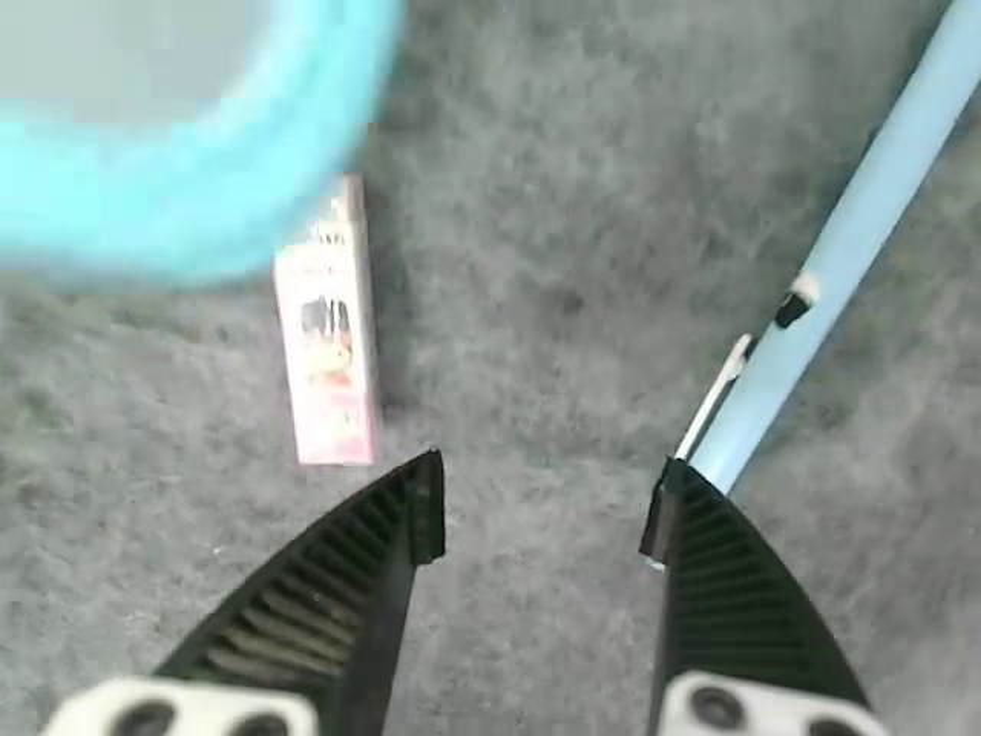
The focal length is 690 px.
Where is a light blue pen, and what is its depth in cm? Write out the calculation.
Position in the image: (859, 230)
Edges: (824, 229), (873, 260)
Apparent size = √((873 − 824)² + (260 − 229)²) = 58 px
Physical size ≈ 1.1 cm
Distance = focal length × physical size / apparent size = 690 × 1.1 / 58 = 13.1 cm
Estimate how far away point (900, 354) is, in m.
0.152
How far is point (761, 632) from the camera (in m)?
0.087
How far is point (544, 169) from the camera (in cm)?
14.0
